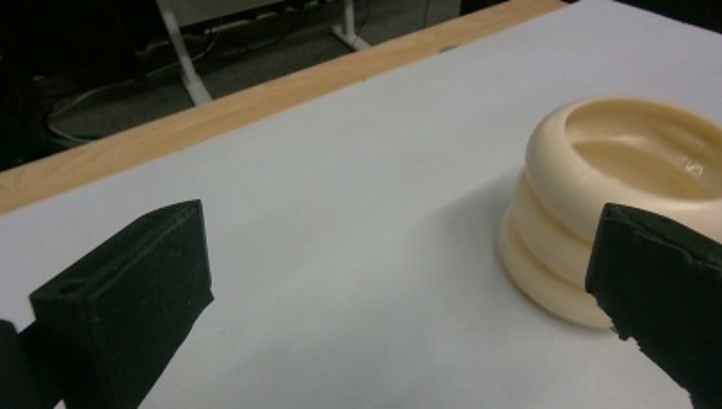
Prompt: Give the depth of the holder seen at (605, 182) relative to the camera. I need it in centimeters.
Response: 16.6 centimeters

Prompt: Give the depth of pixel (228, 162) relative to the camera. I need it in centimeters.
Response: 33.5 centimeters

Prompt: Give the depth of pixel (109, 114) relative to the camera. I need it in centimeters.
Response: 155.7 centimeters

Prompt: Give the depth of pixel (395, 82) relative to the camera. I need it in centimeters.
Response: 41.3 centimeters

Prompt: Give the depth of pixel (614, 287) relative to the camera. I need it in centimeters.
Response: 8.1 centimeters

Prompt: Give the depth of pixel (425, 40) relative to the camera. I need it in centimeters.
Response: 52.6 centimeters

